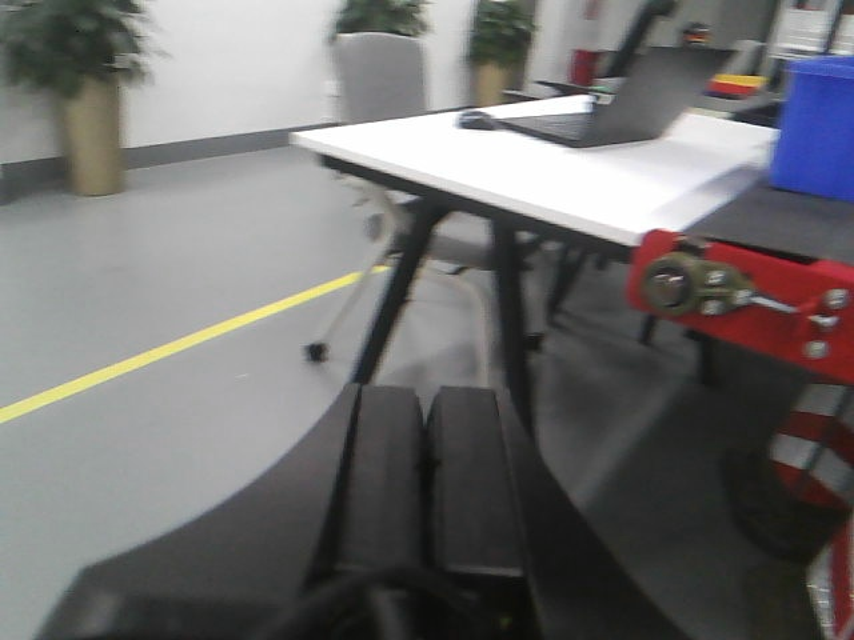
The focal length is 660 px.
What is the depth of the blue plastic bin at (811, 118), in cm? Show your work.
Actual size ≈ 18.3 cm
Endpoints: (811, 59), (811, 192)
Size in pixels = 192 − 59 = 133 px
Distance from the camera = focal length × actual size ÷ size in pixels = 660 × 18.3 ÷ 133 = 90.8 cm
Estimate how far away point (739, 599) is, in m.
1.246
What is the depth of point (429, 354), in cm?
196.0
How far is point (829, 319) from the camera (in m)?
0.643
